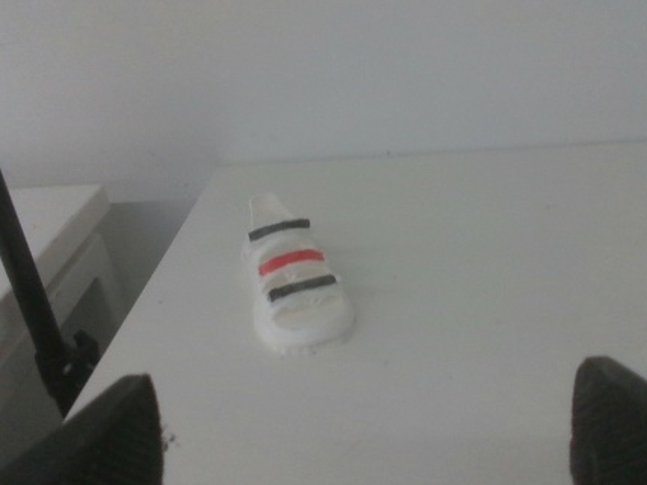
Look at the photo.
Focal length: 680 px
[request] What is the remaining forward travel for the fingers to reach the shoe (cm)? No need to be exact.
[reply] approx. 28 centimeters
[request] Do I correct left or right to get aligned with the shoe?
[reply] left
